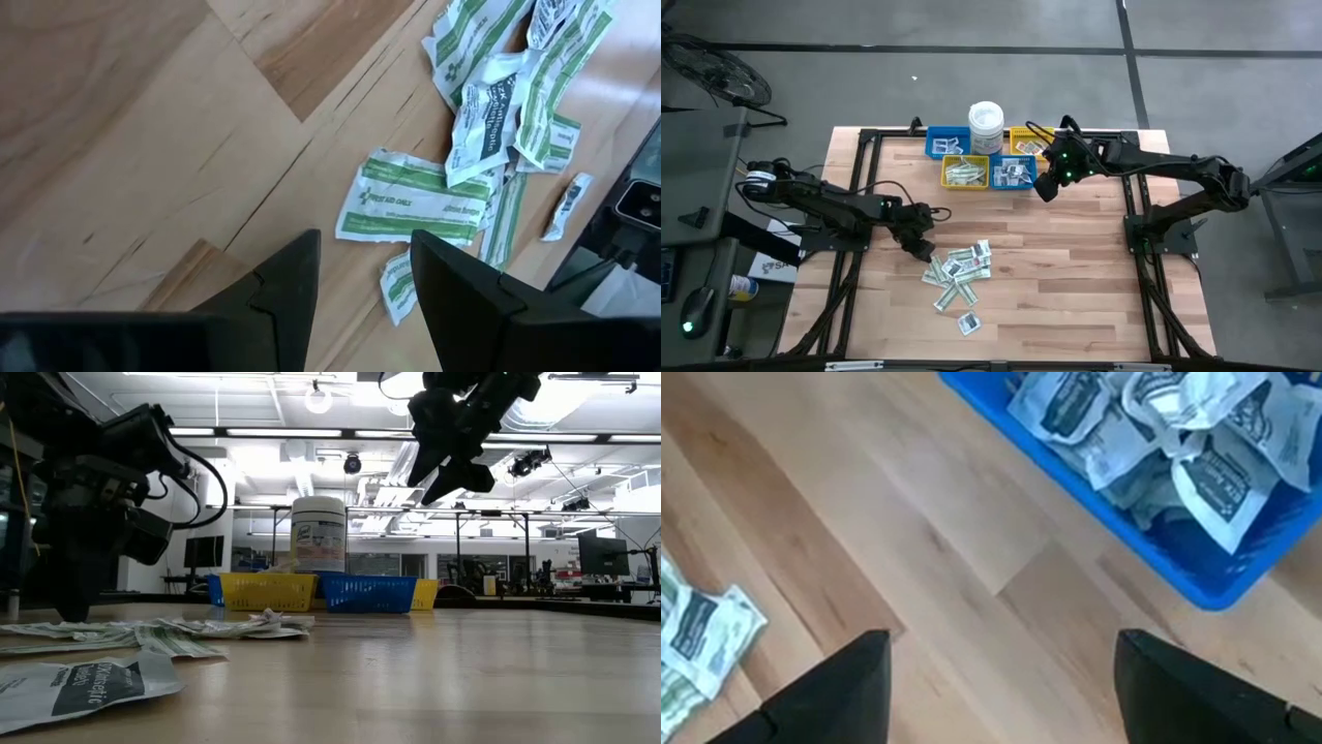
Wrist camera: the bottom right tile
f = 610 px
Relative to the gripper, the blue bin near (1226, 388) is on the right.
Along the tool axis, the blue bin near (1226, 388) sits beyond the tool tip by 12.6 centimetres.
